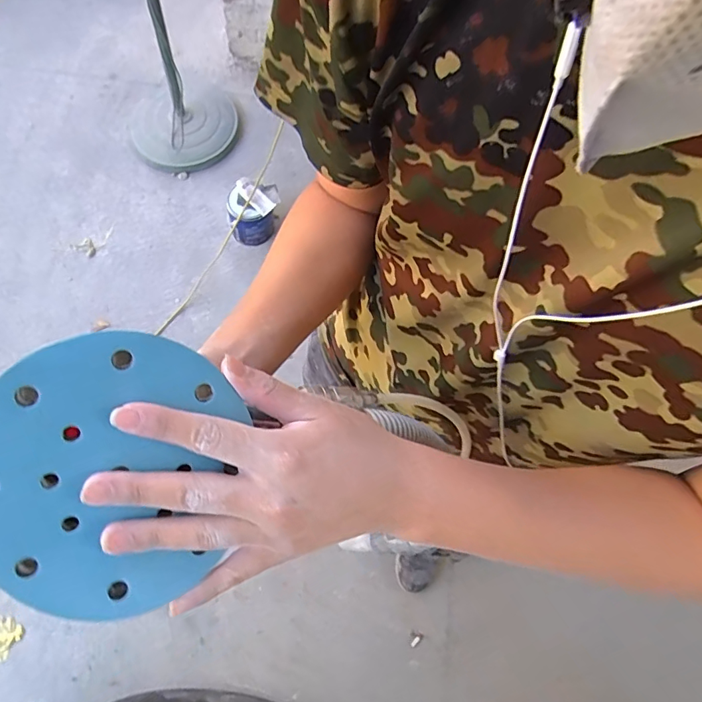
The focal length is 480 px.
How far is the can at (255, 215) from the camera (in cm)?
158.4
